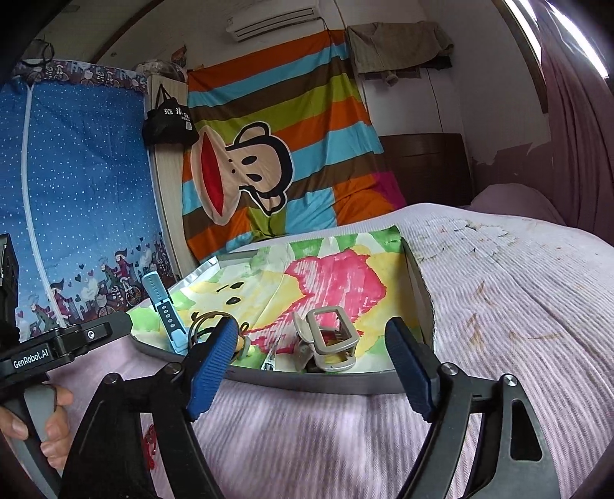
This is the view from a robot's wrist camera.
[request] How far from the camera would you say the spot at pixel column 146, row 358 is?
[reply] approx. 8.7 inches
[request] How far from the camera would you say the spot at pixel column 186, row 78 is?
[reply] approx. 48.7 inches
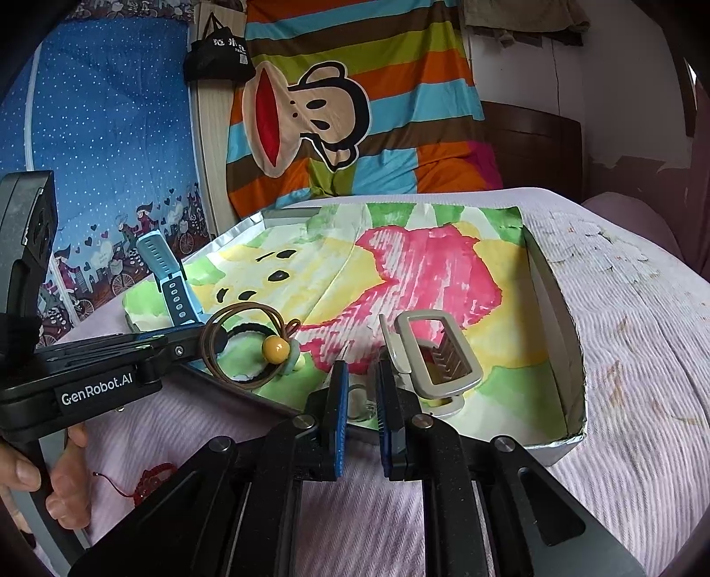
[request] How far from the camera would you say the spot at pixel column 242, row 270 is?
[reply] approx. 11.5 inches
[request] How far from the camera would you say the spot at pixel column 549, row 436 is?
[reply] approx. 3.9 inches
